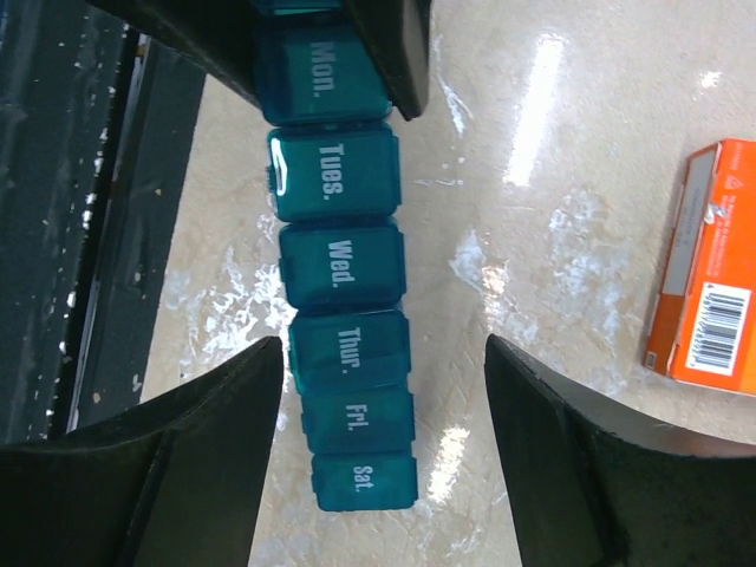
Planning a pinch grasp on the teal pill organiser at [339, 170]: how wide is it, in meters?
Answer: Roughly 0.026 meters
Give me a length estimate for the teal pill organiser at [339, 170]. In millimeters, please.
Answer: Roughly 39 millimeters
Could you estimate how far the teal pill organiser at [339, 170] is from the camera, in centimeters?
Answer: Roughly 13.9 centimeters
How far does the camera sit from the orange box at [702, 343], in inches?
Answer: Roughly 7.2 inches
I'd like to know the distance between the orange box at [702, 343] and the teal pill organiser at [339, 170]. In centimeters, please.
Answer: Roughly 15.8 centimeters
